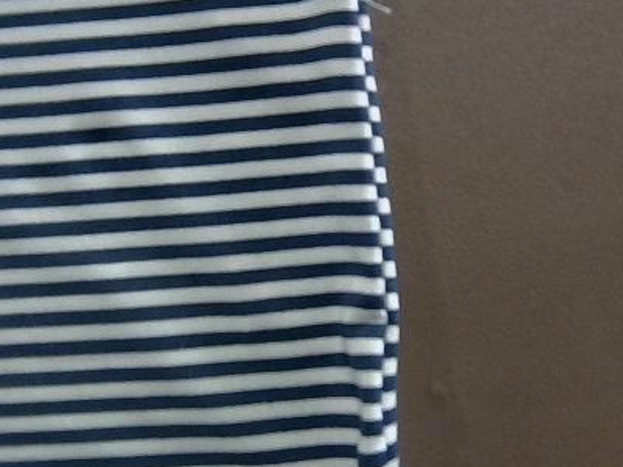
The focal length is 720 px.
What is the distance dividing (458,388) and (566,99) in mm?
66

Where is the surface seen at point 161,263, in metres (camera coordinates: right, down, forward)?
(-0.032, 0.006, 0.156)

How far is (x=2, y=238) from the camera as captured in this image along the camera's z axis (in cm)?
15.8

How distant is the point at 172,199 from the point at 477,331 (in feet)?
0.23

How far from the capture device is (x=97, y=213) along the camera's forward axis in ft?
0.51

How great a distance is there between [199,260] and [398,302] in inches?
1.72

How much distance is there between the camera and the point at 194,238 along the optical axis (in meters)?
0.15

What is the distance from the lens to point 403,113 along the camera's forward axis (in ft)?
0.51

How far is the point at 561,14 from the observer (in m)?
0.15

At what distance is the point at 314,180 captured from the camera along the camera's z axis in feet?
0.50

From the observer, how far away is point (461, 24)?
153mm

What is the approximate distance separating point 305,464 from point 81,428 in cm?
4.9

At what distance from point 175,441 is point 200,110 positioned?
0.07 meters

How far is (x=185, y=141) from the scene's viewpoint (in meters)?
0.15

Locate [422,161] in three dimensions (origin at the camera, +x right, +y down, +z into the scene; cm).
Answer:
(2.4, -1.5, 15.4)

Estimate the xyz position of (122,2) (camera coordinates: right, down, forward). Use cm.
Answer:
(-4.0, -5.0, 15.4)

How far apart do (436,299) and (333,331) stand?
0.02m

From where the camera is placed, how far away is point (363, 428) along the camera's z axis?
15.1 cm
